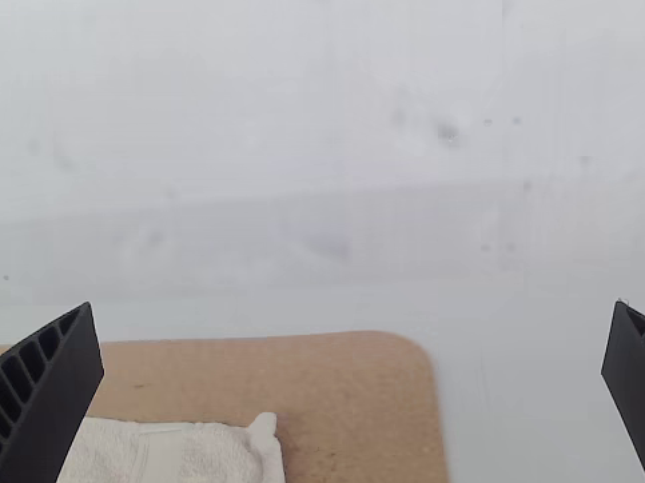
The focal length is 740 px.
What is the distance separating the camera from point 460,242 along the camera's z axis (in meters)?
0.803

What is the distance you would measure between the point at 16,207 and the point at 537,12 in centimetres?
61.0

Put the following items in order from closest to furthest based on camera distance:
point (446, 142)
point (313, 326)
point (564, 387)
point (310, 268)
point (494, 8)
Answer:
point (564, 387) < point (313, 326) < point (494, 8) < point (446, 142) < point (310, 268)

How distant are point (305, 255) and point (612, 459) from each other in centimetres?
51.0

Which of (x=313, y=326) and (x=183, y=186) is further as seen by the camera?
(x=183, y=186)

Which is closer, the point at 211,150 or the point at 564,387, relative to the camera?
the point at 564,387

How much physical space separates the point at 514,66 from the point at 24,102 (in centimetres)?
51.5

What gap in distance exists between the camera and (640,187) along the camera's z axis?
76.3 centimetres

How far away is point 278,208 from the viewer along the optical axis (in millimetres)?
786

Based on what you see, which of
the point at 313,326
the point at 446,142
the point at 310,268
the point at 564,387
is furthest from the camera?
the point at 310,268

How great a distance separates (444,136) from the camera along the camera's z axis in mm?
738

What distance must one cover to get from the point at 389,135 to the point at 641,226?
32.0cm

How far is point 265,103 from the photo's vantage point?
0.722 m

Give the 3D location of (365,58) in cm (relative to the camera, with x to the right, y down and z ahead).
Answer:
(4.0, -17.8, 69.5)

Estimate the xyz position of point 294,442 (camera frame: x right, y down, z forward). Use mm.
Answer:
(-16, 108, 382)

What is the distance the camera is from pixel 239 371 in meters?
0.436

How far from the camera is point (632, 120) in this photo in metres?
0.721

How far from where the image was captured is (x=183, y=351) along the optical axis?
45.7cm

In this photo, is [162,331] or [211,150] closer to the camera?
[162,331]

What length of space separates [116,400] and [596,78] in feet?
1.831

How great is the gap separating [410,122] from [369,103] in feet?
0.152

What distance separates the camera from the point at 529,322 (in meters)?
0.454

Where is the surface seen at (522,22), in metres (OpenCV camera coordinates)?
(0.194, -0.215, 0.671)
